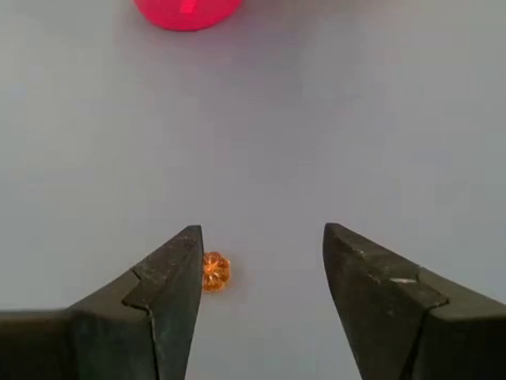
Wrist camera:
In the gripper frame, what is the left/right and up/down move toward the orange bead?
left: 1.7 cm, down: 5.6 cm
Right or left: which way to slide the gripper toward the pink bowl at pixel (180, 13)?
left
Along the approach vector, what's the offset from the TCP to the pink bowl?
21.3 cm
